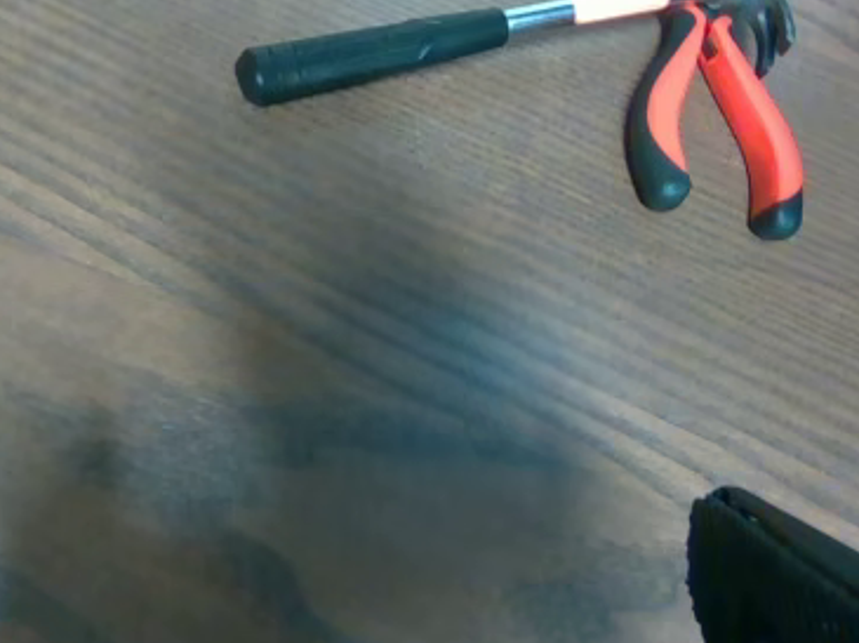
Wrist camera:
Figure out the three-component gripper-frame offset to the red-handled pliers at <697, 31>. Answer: 0.122 meters right; 0.029 meters up; 0.182 meters forward.
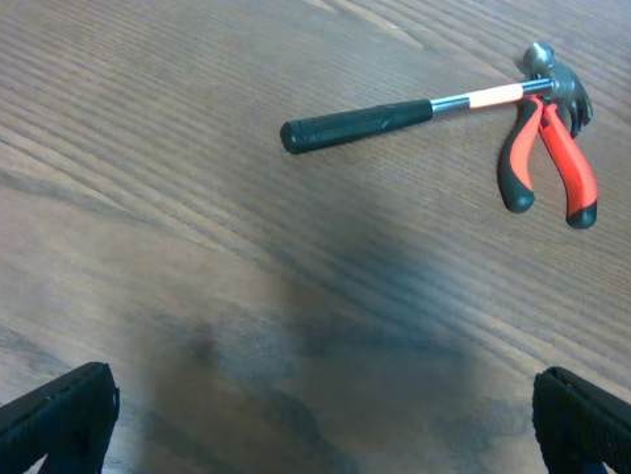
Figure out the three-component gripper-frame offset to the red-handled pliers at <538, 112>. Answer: 0.122 meters right; 0.029 meters up; 0.182 meters forward.
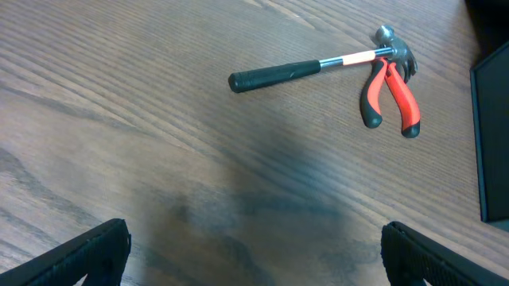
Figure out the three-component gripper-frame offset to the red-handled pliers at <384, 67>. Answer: 0.122 meters right; 0.029 meters up; 0.182 meters forward.
